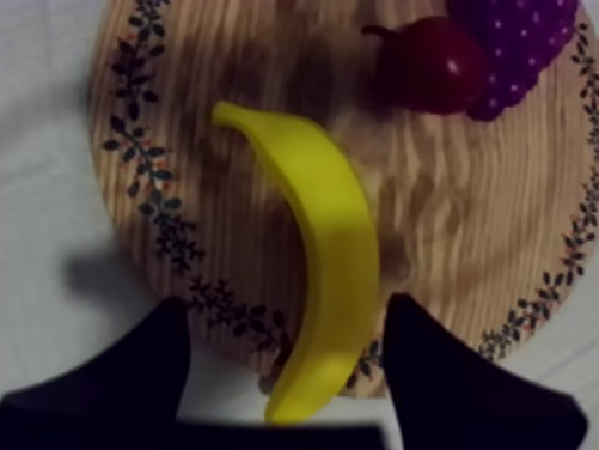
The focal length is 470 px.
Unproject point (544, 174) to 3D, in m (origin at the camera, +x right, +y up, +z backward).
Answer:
(0.141, 0.029, -0.240)

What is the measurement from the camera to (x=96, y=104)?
18.7cm

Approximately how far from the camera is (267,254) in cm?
21.2

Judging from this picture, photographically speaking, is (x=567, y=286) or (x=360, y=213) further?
(x=567, y=286)

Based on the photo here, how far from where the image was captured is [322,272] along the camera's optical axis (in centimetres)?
18.4

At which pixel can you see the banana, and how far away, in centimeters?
(335,227), 18.4 centimeters

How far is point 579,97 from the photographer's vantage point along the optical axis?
0.239 metres

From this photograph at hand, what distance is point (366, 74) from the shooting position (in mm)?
220

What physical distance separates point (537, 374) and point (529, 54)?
194 mm

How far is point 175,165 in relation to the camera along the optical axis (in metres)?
0.199

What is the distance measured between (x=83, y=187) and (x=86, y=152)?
16mm

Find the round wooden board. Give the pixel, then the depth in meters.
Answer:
(465, 227), 0.234 meters

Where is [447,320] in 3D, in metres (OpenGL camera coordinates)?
(0.077, -0.050, -0.231)

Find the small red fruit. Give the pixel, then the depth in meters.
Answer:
(435,67), 0.189 meters

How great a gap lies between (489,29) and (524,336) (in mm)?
168

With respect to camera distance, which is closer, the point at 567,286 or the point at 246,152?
the point at 246,152

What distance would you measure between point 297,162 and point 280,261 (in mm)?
50

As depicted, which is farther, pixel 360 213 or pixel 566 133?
pixel 566 133

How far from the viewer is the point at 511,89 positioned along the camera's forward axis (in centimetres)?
20.8

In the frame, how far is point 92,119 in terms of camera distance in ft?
0.612
